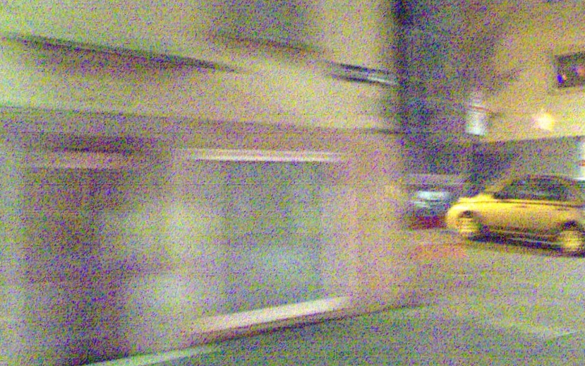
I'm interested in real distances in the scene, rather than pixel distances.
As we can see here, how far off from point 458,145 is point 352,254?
18420 mm

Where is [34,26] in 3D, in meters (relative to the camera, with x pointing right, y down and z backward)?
(-2.05, -1.19, -5.53)

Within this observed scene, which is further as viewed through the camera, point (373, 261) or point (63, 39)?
point (373, 261)

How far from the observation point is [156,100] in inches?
245

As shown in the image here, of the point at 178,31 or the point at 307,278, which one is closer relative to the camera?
the point at 178,31

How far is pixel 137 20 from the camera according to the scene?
6.12 meters

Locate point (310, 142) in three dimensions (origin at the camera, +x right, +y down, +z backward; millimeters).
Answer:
(182, -411, -7348)

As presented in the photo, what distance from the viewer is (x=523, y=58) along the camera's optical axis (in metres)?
23.3

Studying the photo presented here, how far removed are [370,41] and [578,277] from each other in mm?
5143

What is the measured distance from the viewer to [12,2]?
17.7 feet

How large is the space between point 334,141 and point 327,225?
2.89 feet

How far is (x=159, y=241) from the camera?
20.3ft

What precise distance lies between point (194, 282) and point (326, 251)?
5.62ft

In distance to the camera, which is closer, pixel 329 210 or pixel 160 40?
pixel 160 40

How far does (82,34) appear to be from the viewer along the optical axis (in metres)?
5.77

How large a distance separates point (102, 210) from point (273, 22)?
2518 mm

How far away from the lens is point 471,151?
24813 millimetres

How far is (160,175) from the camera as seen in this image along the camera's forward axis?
6.19 metres

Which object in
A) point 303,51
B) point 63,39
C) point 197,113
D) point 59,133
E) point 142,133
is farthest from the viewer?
point 303,51

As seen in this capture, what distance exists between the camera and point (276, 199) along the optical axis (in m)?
7.18

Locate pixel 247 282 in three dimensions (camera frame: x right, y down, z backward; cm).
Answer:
(-44, 95, -688)

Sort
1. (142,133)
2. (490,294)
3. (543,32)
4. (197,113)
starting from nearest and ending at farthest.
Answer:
(142,133), (197,113), (490,294), (543,32)

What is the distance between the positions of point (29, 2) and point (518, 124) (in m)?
20.4
